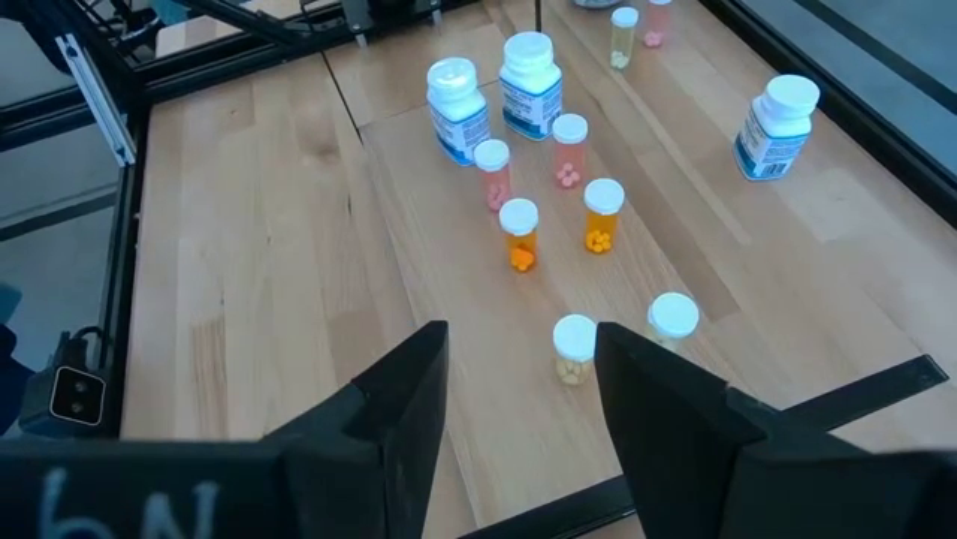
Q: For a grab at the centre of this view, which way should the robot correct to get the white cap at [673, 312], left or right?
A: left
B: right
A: B
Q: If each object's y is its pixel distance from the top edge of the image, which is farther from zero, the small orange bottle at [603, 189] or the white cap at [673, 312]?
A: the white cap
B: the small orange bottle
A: A
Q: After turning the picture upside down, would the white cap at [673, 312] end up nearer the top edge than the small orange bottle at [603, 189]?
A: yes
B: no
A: A
